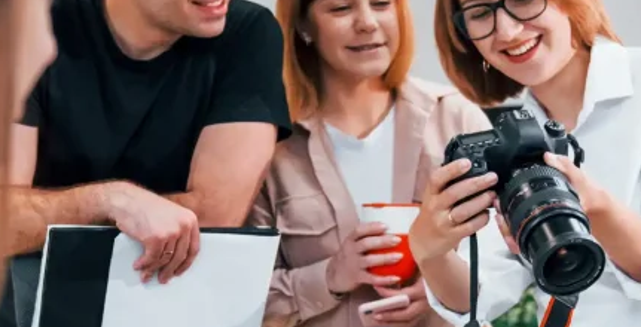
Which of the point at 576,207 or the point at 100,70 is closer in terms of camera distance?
the point at 576,207

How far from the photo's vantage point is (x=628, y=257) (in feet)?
4.18

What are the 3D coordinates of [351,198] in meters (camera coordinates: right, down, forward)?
(0.04, 0.04, 1.41)

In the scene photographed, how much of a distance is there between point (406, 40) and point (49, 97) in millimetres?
432

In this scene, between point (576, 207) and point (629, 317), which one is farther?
point (629, 317)

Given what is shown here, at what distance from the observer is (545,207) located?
109 centimetres

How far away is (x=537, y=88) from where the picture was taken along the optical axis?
1.40 m

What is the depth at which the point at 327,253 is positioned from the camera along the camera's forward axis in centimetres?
140

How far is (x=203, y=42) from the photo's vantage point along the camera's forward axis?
1.35 meters

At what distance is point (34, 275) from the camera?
1271 mm

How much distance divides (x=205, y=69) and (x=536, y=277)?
1.57 ft

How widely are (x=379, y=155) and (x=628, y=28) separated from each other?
1.15 ft

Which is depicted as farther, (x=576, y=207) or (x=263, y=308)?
(x=263, y=308)

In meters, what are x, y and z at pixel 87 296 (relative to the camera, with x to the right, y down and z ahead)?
(-0.26, 0.15, 1.29)

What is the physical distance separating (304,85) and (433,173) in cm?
22

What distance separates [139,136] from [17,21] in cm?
24

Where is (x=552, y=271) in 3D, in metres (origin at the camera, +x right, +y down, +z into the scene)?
(0.23, 0.11, 1.13)

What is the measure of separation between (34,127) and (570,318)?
66 cm

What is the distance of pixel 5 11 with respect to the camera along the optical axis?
1110 millimetres

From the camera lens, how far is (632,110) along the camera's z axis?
1.37 m

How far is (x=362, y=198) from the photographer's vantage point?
1.41m
